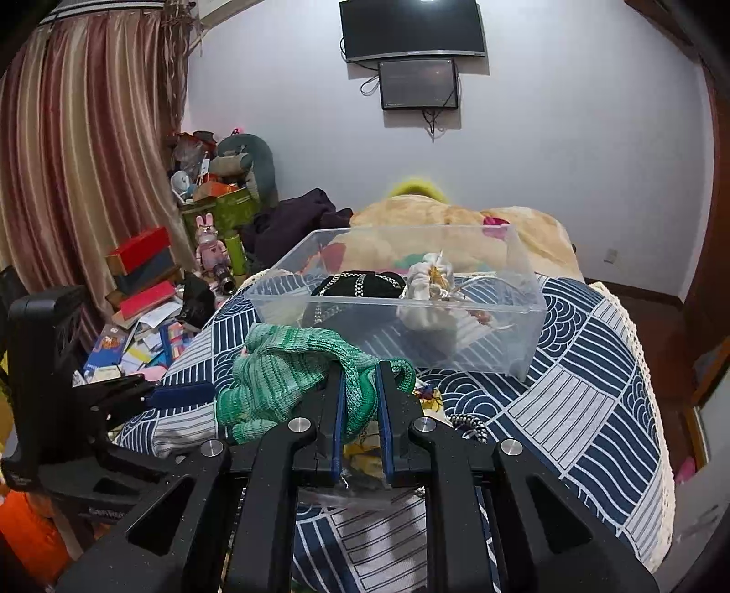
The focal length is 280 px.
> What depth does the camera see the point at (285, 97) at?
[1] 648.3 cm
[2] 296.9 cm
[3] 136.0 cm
3
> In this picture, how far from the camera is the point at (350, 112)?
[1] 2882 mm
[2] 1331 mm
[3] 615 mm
2
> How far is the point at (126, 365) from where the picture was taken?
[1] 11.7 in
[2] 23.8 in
2
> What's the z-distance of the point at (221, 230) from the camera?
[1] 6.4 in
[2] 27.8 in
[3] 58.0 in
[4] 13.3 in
3
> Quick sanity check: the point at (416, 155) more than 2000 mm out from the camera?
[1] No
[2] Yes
1
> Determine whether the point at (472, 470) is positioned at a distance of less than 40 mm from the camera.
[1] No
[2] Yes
1
